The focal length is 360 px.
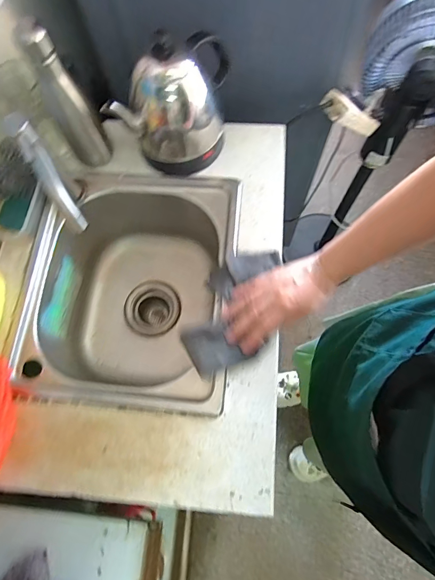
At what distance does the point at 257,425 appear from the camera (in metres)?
0.48

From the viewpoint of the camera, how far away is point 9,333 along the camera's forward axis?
20.87 inches

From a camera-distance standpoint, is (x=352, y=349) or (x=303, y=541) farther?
(x=303, y=541)

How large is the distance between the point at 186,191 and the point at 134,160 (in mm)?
110

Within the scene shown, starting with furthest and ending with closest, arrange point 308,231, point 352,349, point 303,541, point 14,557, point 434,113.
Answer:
point 308,231 → point 303,541 → point 434,113 → point 352,349 → point 14,557

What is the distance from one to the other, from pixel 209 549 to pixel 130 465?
983mm

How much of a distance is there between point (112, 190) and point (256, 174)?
249mm

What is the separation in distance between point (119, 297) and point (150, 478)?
554mm

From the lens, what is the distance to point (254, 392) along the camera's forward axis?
0.49 meters

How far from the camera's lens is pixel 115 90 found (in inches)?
29.01

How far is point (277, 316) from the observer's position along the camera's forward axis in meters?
0.49

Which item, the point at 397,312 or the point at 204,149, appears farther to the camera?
the point at 204,149

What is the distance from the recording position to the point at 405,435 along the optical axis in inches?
14.81

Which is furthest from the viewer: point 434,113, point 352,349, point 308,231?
point 308,231

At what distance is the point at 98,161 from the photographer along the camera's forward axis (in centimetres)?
62.5

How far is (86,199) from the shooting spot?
24.35 inches

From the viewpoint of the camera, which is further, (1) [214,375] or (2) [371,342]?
(2) [371,342]

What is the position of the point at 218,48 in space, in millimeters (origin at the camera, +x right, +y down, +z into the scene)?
(2, -365, 547)

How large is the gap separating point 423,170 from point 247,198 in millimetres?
279

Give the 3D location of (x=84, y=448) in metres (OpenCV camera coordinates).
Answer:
(-0.176, 0.210, 0.478)

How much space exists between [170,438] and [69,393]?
0.15 meters

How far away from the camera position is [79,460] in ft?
1.54

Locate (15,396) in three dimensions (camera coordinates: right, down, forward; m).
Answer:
(-0.282, 0.150, 0.506)
